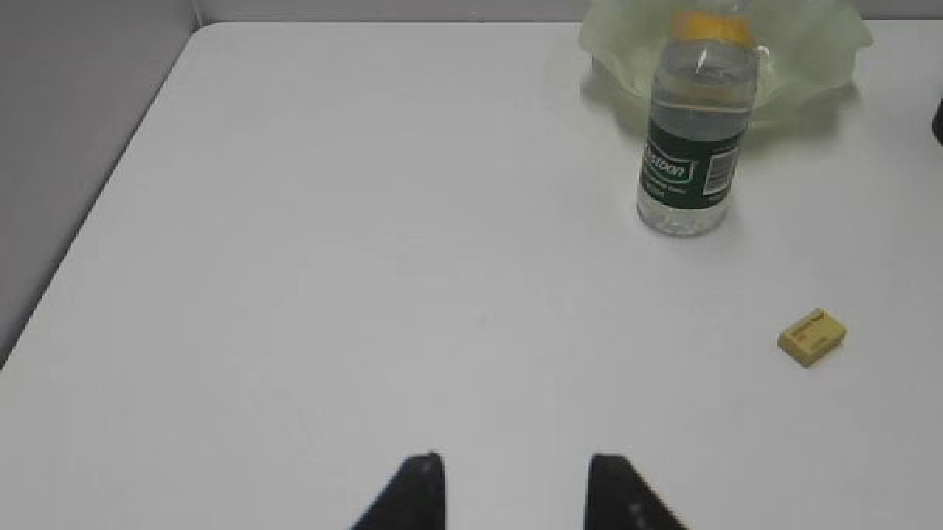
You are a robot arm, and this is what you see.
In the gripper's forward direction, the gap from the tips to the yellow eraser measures 29.6 centimeters.
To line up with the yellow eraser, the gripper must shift right.
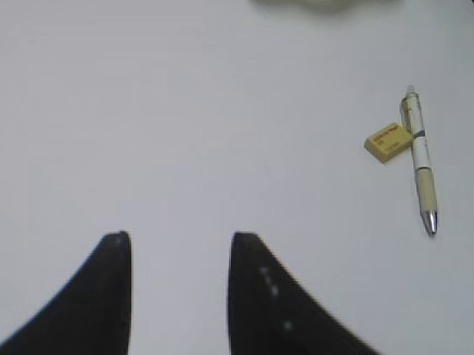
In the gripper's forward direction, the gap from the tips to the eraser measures 29.5 centimeters.
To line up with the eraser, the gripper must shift right.
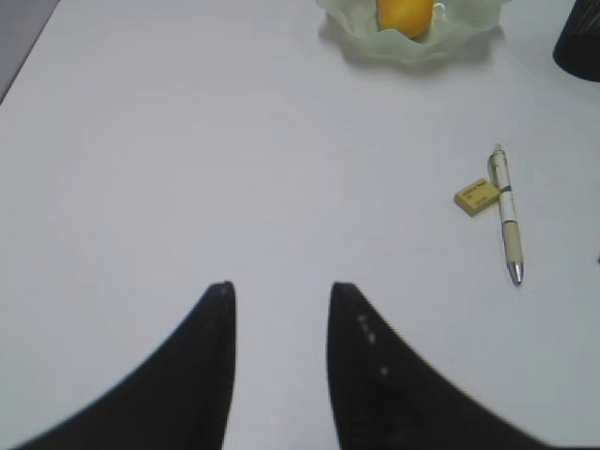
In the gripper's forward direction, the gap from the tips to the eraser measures 29.7 centimeters.
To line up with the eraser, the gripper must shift right.
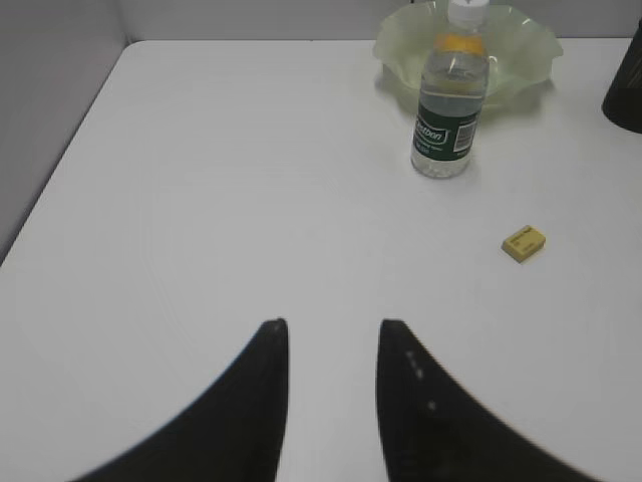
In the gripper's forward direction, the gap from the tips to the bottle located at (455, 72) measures 34.0 centimeters.
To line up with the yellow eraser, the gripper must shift right.
